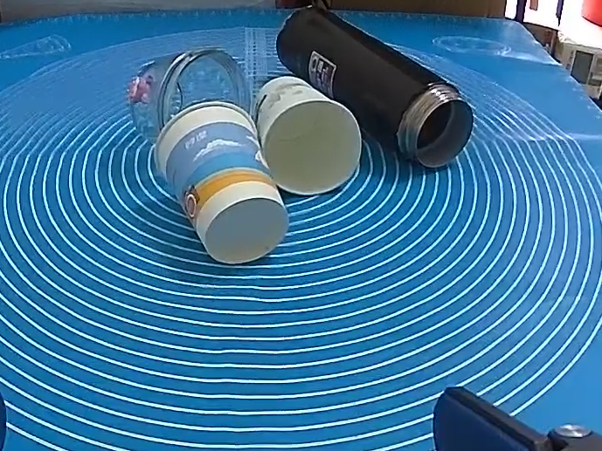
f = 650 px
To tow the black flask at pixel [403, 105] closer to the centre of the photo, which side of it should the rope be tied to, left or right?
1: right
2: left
2
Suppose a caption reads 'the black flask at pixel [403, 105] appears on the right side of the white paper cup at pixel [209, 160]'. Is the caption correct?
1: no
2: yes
2
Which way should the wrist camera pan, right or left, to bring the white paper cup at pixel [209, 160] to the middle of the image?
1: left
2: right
1
